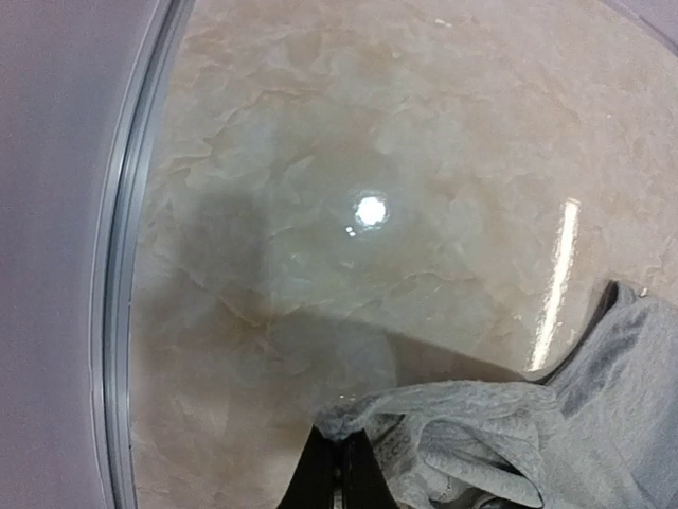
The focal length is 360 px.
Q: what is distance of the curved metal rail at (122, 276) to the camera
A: 18.5 cm or so.
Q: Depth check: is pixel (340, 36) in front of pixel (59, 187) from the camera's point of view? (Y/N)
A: N
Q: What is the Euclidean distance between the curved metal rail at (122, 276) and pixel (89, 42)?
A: They're about 13.8 cm apart.
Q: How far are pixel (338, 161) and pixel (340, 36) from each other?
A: Around 7.6 cm, point to point.
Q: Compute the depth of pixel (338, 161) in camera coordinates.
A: 19.0 cm.
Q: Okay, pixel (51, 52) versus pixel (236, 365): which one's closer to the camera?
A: I'd say pixel (51, 52).
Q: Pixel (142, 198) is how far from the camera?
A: The camera is 18.3 cm from pixel (142, 198).
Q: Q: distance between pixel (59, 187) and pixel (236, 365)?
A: Straight line: 14.2 cm.
